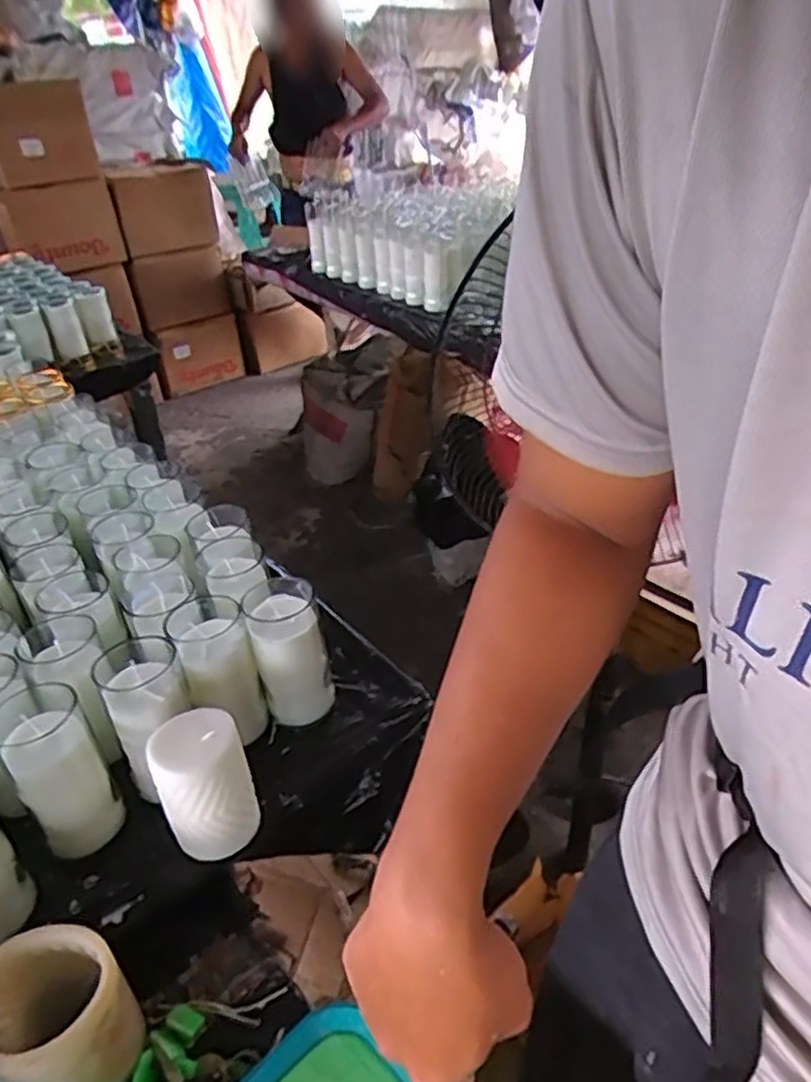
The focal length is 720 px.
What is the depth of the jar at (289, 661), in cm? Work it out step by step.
Endpoints: (273, 579), (306, 726)
True size ≈ 14.2 cm
Apparent size = √((306 - 273)² + (726 - 579)²) = 151 px
Depth = focal length × true size / apparent size = 720 × 14.2 / 151 = 67.7 cm
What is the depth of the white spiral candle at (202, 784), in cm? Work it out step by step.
Endpoints: (181, 713), (229, 857)
True size ≈ 12.2 cm
Apparent size = √((229 - 181)² + (857 - 713)²) = 152 px
Depth = focal length × true size / apparent size = 720 × 12.2 / 152 = 57.8 cm
